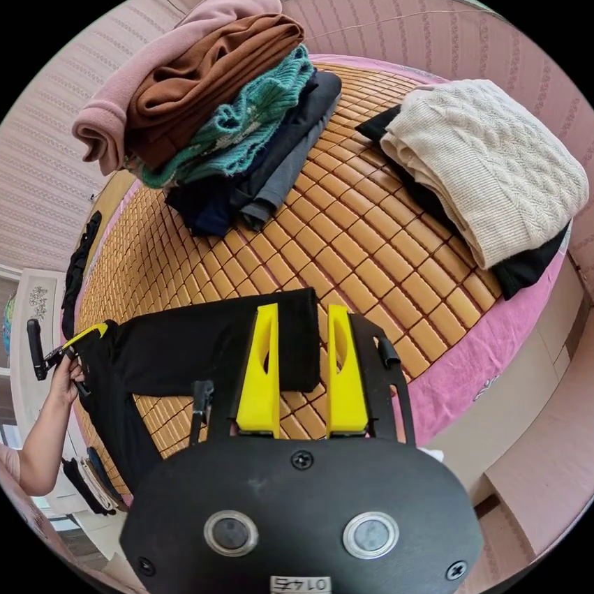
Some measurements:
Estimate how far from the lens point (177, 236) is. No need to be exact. 13 inches.
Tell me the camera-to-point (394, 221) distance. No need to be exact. 8 inches.
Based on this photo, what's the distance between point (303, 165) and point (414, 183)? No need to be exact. 6 inches.
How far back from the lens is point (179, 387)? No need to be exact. 10 inches.
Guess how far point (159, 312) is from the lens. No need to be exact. 12 inches.
